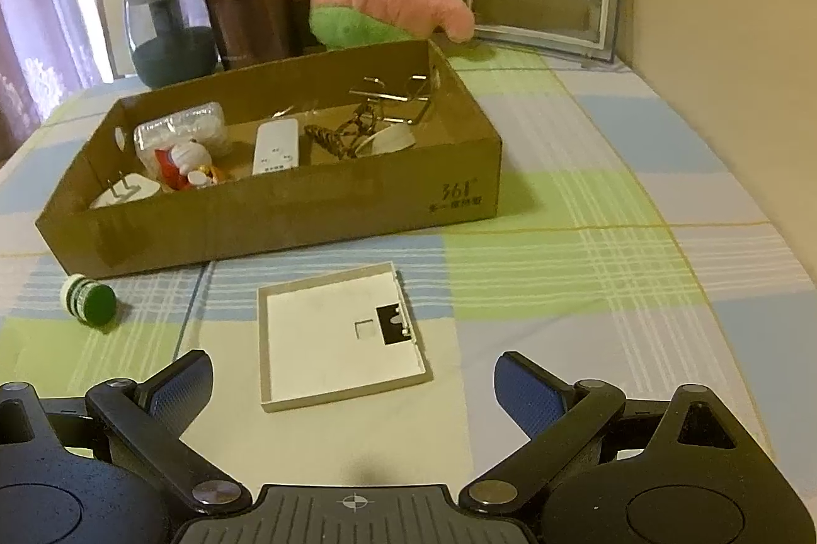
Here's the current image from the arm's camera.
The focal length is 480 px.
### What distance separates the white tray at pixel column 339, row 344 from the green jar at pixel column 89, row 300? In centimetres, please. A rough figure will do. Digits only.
17

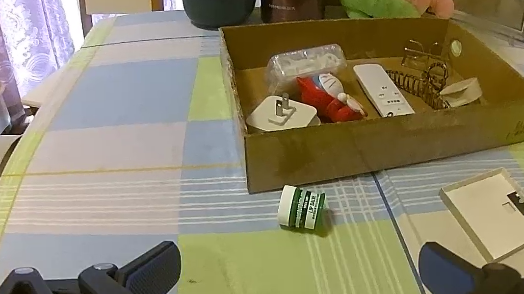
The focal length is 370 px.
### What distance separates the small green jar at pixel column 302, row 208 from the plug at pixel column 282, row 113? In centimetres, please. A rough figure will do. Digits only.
10

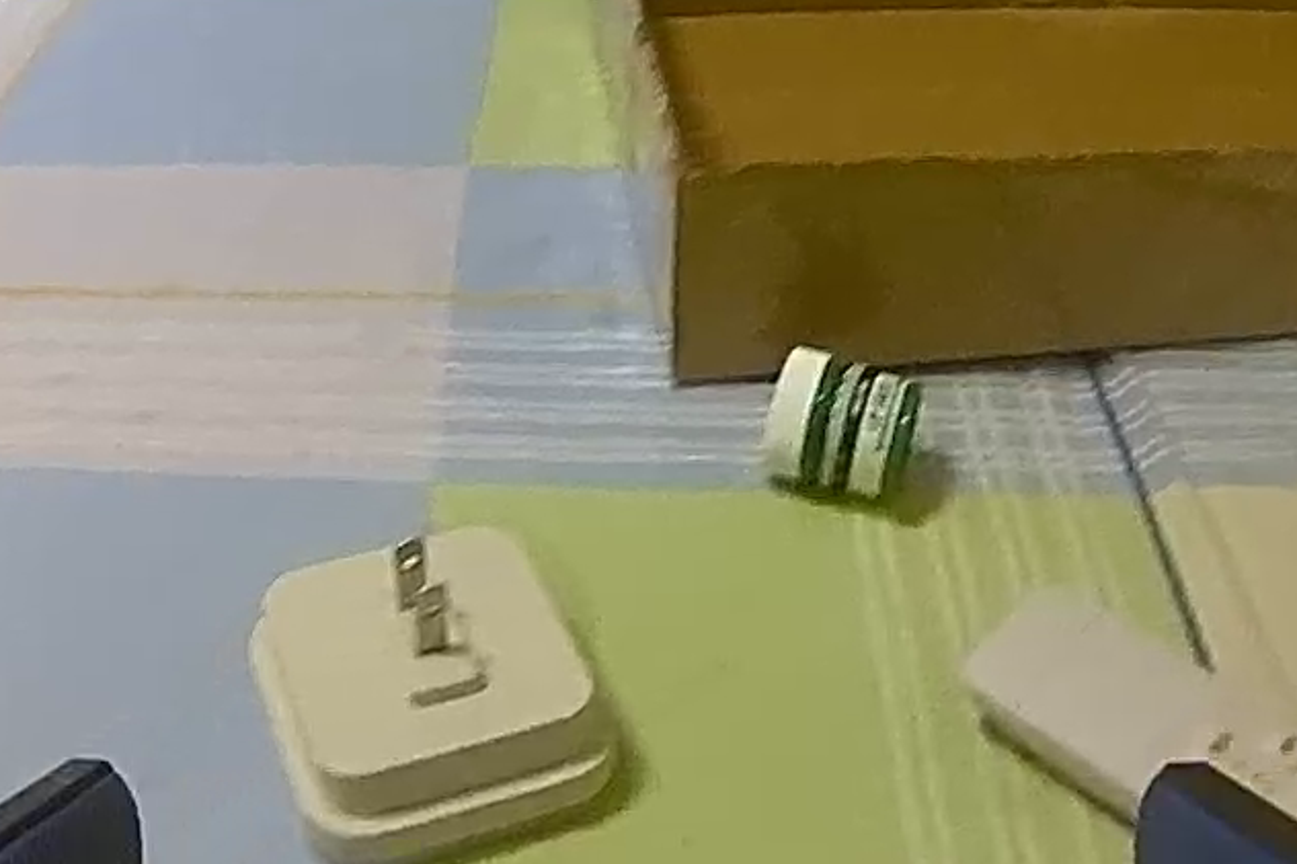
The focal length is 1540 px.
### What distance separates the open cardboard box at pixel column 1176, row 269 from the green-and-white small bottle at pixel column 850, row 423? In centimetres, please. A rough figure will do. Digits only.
11

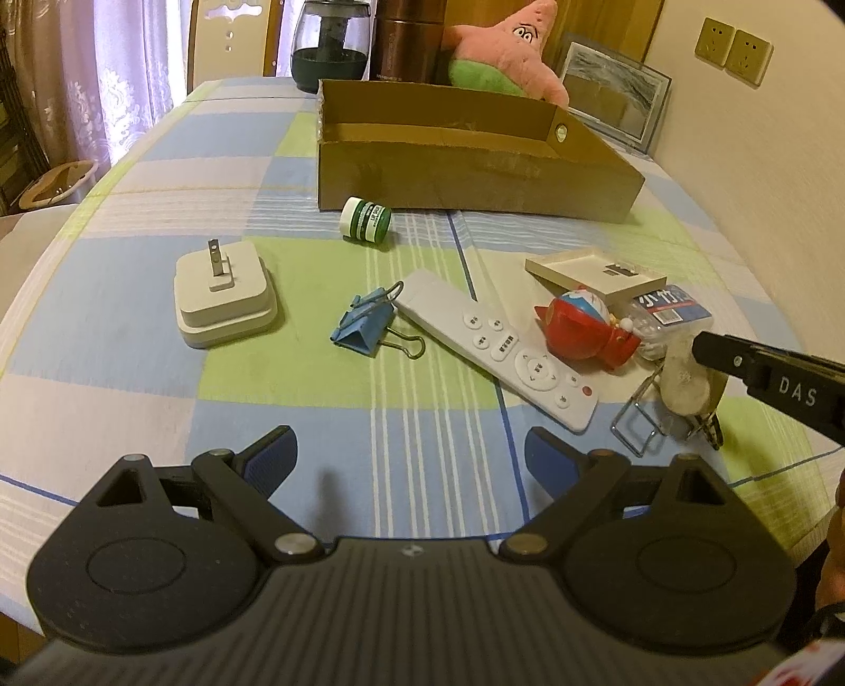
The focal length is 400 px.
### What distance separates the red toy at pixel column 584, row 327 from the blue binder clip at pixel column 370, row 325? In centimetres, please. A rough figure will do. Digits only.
13

